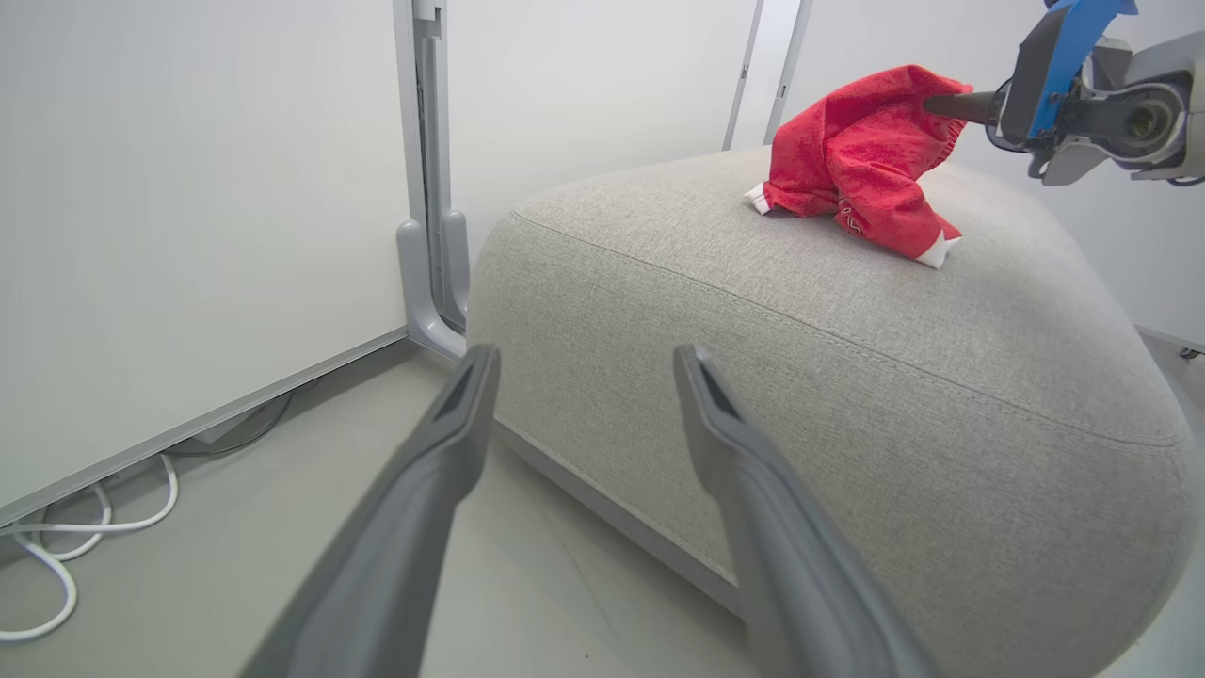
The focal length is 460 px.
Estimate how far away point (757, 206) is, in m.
0.391
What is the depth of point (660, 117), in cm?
109.7
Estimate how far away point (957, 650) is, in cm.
26.5
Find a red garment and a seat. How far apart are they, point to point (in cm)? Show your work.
Red garment: pixel (858, 160), depth ≈ 34.1 cm
Seat: pixel (846, 395), depth ≈ 27.1 cm
Offset across the image ≈ 17.2 cm
Depth offset = 34.1 − 27.1 = 7.0 cm
Distance = √(offset across the image² + depth offset²) = √(17.2² + 7.0²) = 18.6 cm
